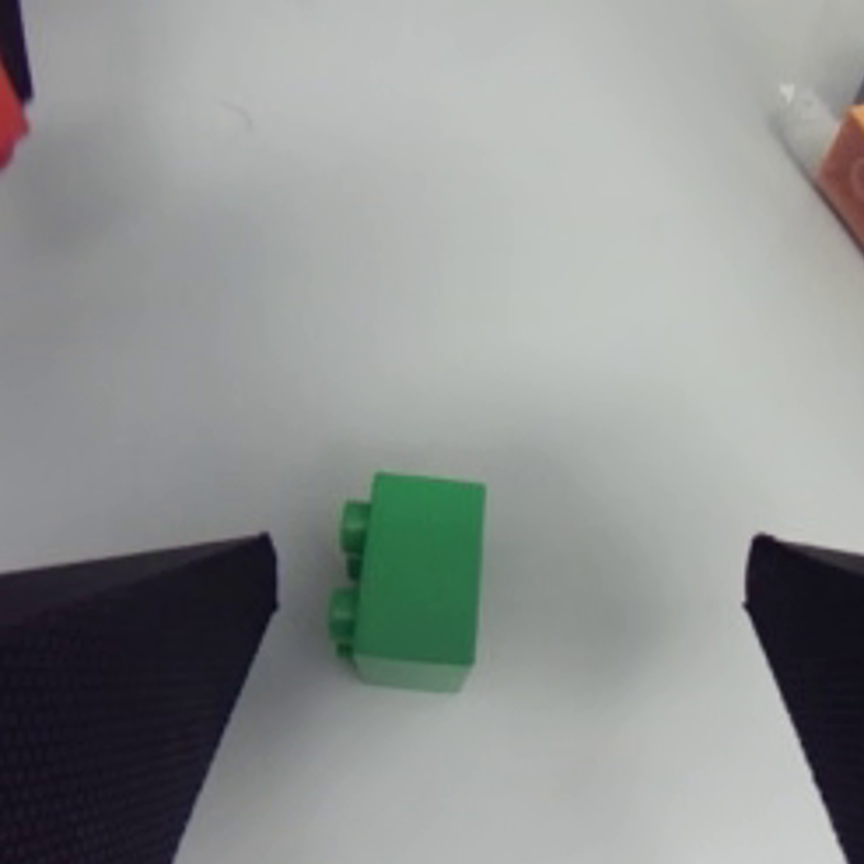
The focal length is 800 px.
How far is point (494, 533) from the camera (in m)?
0.161
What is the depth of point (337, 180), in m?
0.207
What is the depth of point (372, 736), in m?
0.135
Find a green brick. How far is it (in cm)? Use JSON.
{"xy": [421, 578], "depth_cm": 12.2}
